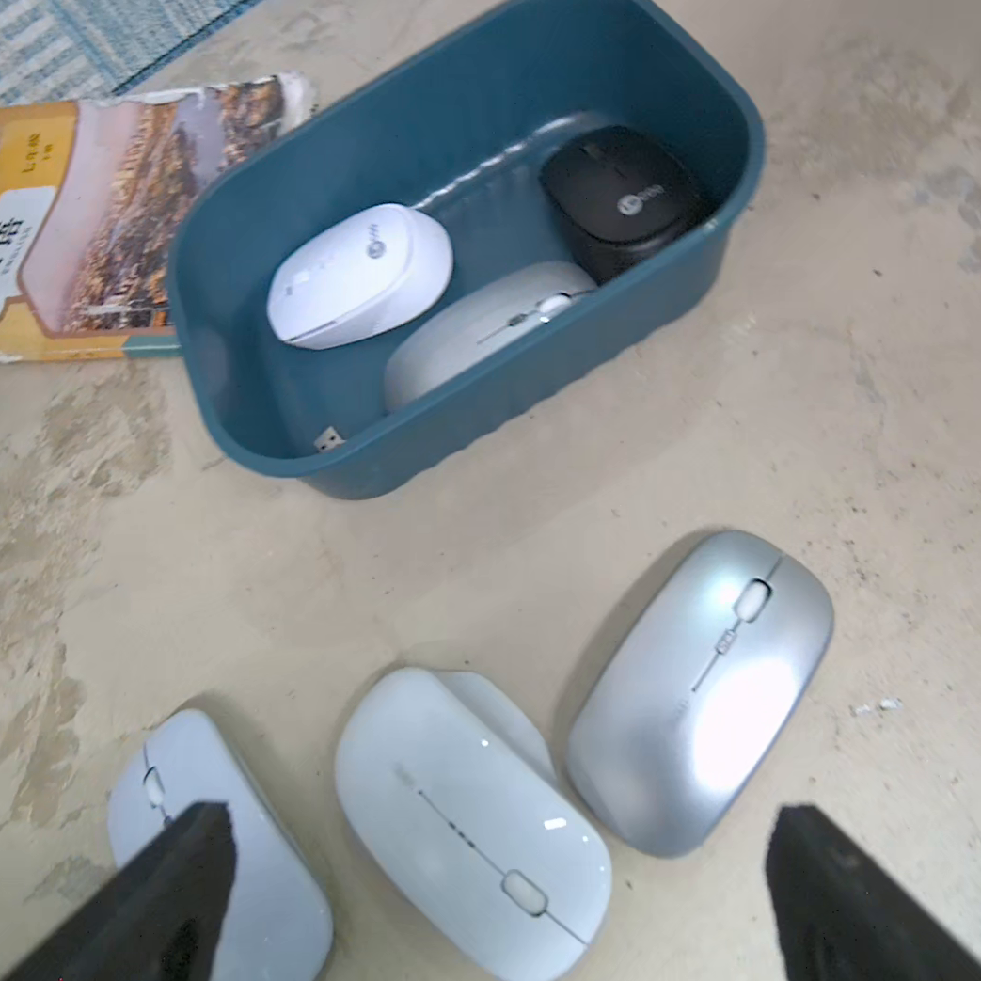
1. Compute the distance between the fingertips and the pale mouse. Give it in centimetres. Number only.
12.2
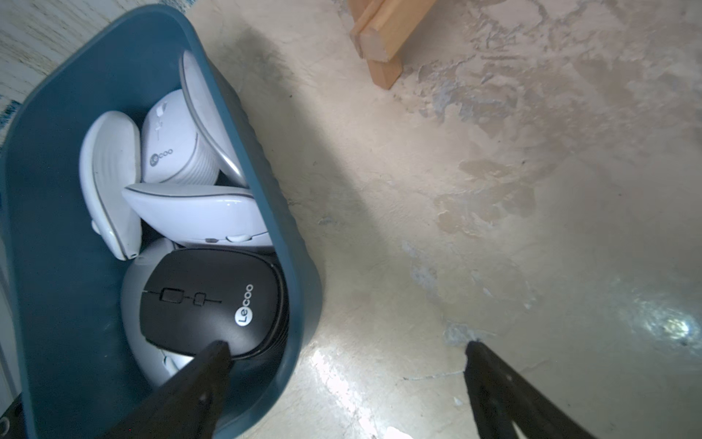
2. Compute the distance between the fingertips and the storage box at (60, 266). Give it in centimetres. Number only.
21.2
